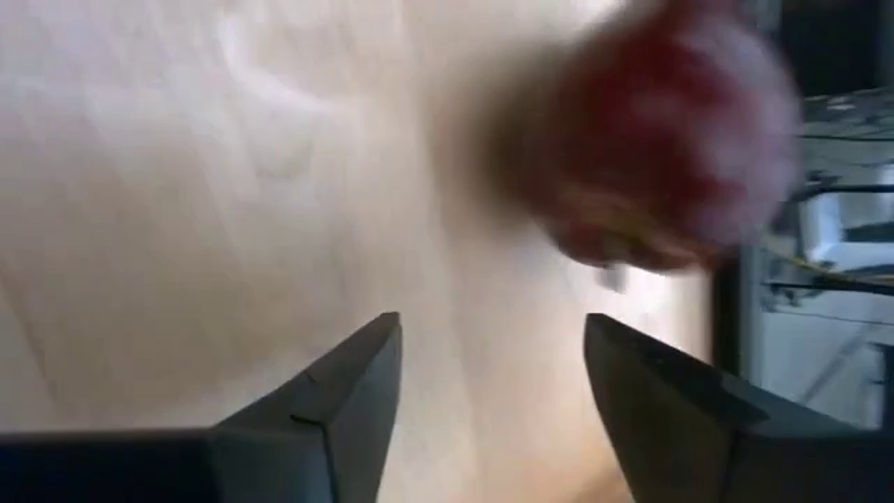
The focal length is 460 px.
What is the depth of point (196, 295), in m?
0.10
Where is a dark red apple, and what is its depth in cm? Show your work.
Location: (657, 173)
Endpoints: (587, 37), (734, 245)
Size in pixels = √((734 − 587)² + (245 − 37)²) = 255 px
Real size ≈ 6.5 cm
Depth = focal length × real size ÷ size in pixels = 460 × 6.5 ÷ 255 = 11.7 cm
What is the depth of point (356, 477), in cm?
7.1
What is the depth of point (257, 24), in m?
0.10
